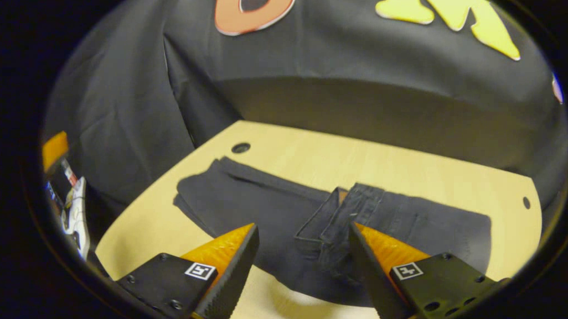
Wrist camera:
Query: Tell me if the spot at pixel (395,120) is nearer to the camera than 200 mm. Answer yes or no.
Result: No
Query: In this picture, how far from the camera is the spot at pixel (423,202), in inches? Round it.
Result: Approx. 9 in
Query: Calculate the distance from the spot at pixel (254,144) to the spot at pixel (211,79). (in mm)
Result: Approx. 284 mm
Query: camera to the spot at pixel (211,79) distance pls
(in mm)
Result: Approx. 479 mm
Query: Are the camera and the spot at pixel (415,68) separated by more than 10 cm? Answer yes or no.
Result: Yes
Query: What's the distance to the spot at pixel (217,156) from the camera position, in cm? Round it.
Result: Approx. 45 cm
